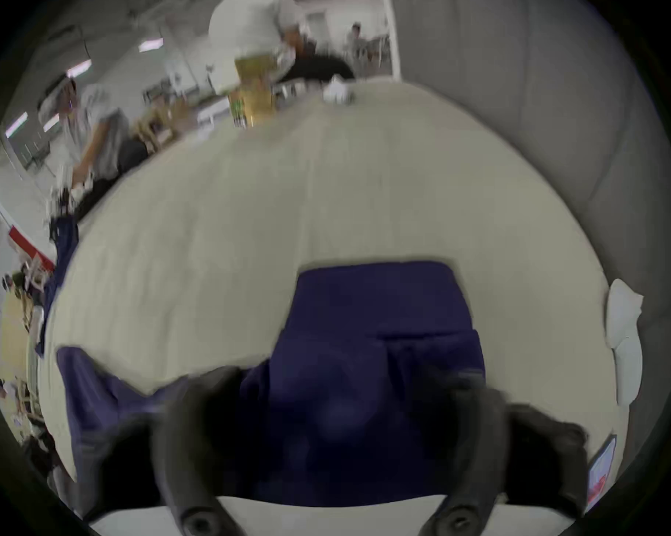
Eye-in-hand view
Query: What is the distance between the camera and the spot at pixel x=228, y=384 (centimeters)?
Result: 7.2 centimeters
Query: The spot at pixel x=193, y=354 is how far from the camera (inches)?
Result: 5.0 inches
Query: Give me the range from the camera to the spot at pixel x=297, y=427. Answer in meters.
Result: 0.071 meters
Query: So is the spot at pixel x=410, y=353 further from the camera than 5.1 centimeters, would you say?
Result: yes
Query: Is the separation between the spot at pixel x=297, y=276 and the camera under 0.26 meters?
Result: yes
